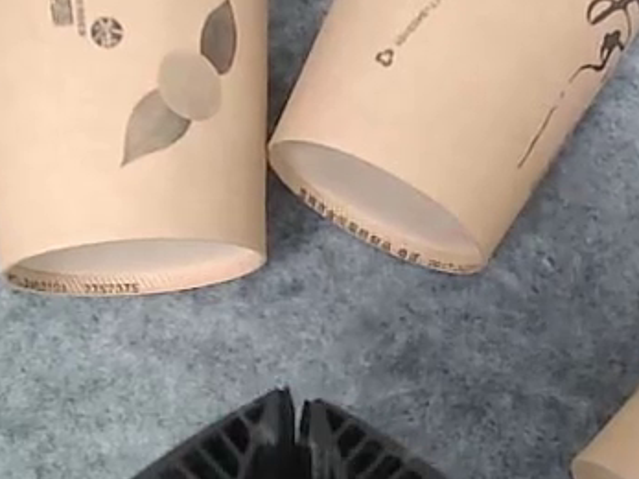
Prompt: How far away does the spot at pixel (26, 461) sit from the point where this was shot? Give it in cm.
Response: 17.7

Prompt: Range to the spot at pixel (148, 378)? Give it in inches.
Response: 7.3

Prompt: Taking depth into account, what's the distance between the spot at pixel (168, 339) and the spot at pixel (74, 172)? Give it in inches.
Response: 2.2

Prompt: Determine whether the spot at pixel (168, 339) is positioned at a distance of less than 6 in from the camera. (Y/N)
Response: N.

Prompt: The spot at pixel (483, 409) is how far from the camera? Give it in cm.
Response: 18.6

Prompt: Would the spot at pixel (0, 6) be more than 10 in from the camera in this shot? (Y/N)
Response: N.

